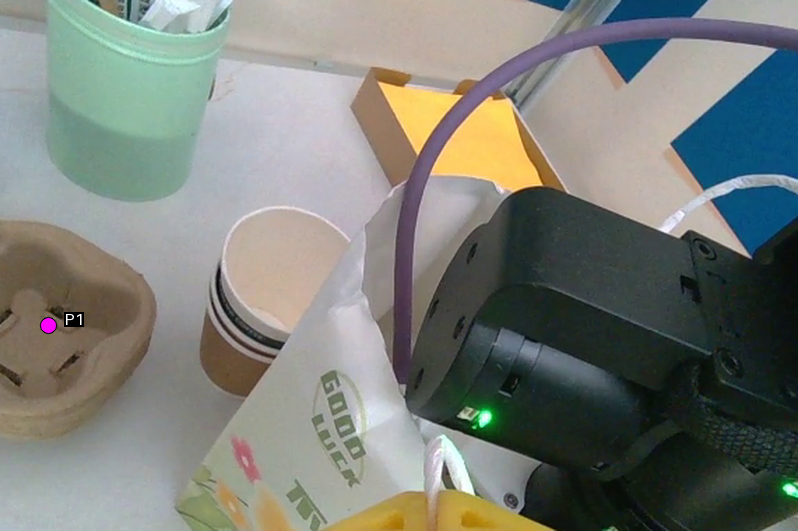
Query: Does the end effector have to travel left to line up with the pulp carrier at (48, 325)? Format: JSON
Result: {"answer": true}
